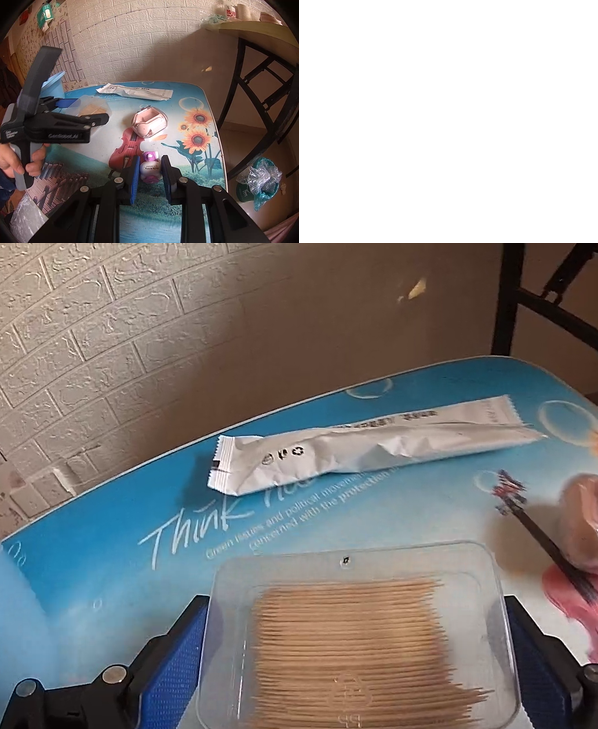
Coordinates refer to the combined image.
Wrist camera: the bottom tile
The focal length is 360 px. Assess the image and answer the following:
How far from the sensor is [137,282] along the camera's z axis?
1.523ft

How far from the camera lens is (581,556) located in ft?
0.352

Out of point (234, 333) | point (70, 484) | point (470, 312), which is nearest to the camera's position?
point (234, 333)

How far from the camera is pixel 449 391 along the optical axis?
0.223m

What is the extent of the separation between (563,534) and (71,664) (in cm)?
24.1

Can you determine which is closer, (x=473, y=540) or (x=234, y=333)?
(x=473, y=540)

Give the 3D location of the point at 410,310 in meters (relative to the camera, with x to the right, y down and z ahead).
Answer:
(0.202, -0.342, 0.604)

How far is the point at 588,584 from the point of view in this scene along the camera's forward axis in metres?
0.110

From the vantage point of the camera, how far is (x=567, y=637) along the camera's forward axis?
9.9 cm

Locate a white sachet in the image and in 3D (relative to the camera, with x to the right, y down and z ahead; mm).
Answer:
(356, 450), at (28, -18, 172)

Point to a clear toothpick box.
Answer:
[356,641]

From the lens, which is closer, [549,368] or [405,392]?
[405,392]

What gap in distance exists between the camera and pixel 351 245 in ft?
1.636

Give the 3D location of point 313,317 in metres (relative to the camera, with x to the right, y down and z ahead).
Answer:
(0.017, -0.299, 0.584)

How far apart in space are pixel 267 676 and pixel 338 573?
0.128ft

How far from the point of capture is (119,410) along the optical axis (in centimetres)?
61.2

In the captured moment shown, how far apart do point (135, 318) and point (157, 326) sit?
0.145 feet

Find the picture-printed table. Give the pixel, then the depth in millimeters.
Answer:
[123,548], 185 millimeters

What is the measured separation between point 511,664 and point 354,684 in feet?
0.146

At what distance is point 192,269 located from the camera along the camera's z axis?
0.475 metres
